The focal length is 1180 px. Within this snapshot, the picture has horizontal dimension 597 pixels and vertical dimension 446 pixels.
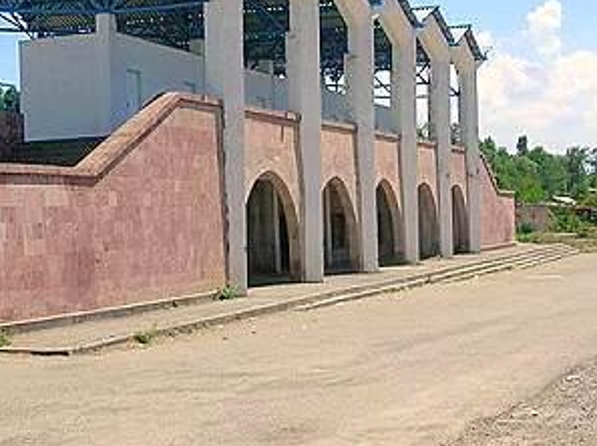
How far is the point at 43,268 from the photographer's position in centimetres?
1843

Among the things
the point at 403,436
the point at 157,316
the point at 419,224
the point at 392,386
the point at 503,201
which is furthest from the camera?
the point at 503,201

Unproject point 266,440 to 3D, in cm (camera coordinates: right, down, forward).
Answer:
(-26, 171, 934)

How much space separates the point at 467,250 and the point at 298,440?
37.2 metres

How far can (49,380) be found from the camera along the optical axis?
13363 mm

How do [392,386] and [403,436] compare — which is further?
[392,386]

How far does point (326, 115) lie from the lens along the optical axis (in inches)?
1474

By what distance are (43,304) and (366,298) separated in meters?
9.83

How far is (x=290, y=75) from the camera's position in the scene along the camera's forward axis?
97.7ft

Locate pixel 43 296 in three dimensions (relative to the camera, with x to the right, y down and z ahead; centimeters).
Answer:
(-401, 115, 1842)

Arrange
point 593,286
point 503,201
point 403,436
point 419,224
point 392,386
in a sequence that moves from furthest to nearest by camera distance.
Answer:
point 503,201 → point 419,224 → point 593,286 → point 392,386 → point 403,436

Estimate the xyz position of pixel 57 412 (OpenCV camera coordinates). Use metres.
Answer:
(-2.27, 1.79, 11.08)

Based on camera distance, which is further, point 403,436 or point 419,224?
point 419,224

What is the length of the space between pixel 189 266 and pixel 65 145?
3.91 metres

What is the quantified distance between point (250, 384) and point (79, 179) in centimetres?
802

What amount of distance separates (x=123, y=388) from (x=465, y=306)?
39.4 feet

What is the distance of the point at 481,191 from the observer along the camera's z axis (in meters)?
47.0

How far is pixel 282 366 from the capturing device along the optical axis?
555 inches

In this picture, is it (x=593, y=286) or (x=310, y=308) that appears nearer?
(x=310, y=308)

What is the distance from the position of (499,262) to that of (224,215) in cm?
1747

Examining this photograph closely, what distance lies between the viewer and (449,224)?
140 feet

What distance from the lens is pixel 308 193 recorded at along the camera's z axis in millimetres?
29580

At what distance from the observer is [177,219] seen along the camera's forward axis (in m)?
23.0
